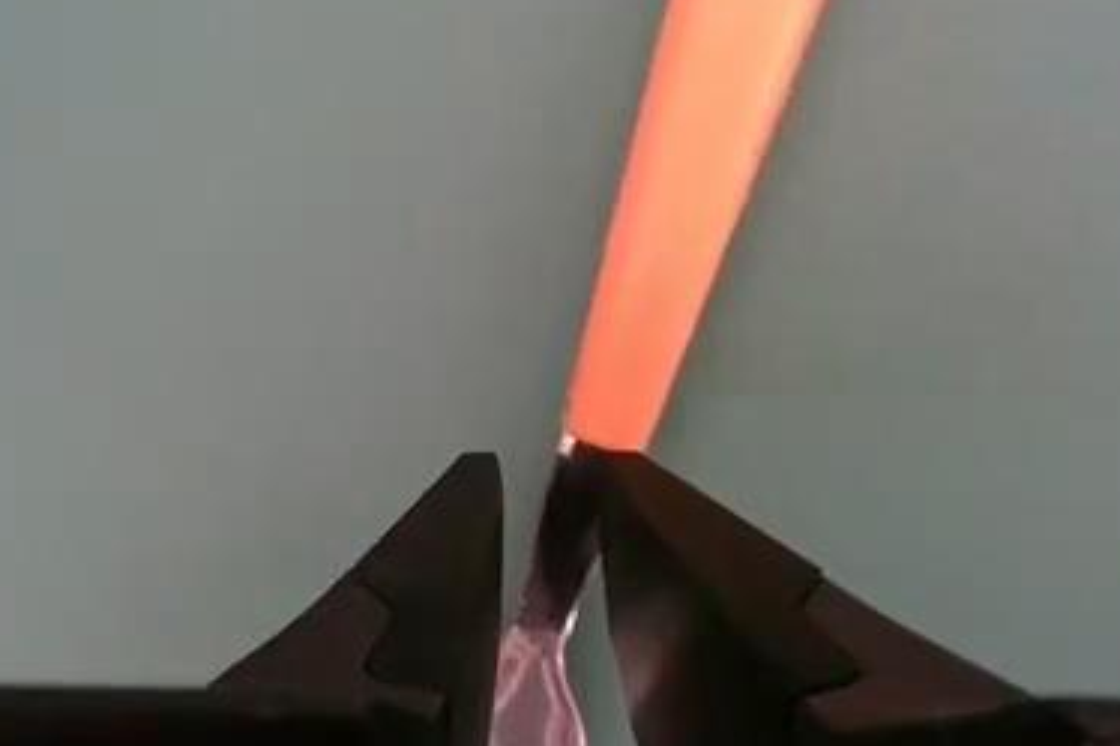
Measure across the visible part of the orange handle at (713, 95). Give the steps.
Actual size: about 1.5 cm
Opposite edges: (650, 73), (774, 118)
Apparent size = sqrt((774 - 650)^2 + (118 - 73)^2) = 132 px
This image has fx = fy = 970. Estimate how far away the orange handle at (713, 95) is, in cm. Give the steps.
Distance from the camera = focal length * actual size / apparent size = 970 * 1.5 / 132 = 11.0 cm
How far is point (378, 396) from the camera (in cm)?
12.9
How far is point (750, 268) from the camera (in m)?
0.122
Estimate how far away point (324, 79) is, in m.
0.134
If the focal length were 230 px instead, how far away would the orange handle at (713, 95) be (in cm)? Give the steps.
Distance from the camera = focal length * actual size / apparent size = 230 * 1.5 / 132 = 2.6 cm
